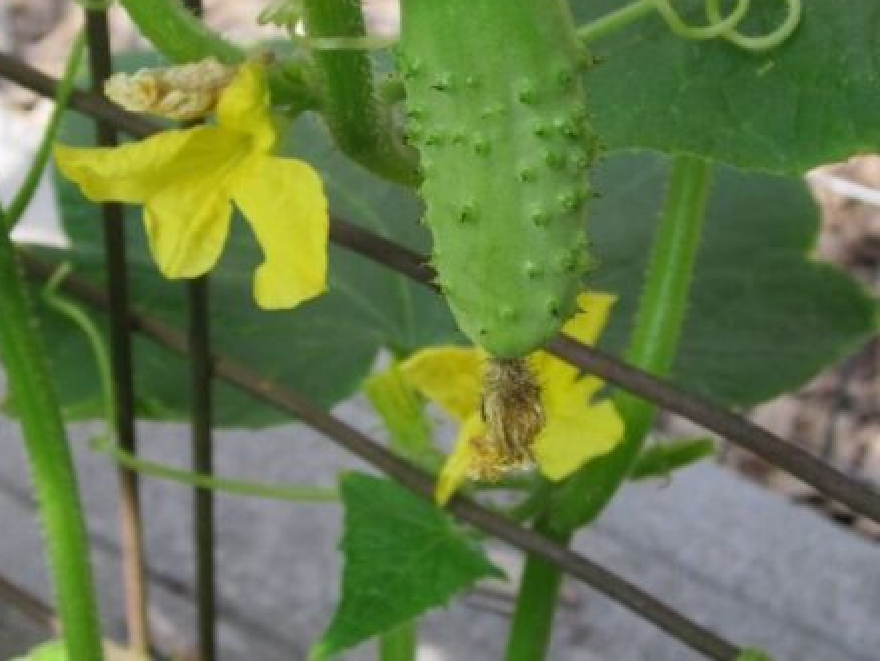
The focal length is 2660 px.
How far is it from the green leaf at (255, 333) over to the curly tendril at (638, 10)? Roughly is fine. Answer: about 7 inches
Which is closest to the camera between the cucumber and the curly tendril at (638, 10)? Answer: the cucumber
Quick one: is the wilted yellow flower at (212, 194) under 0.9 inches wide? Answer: nope
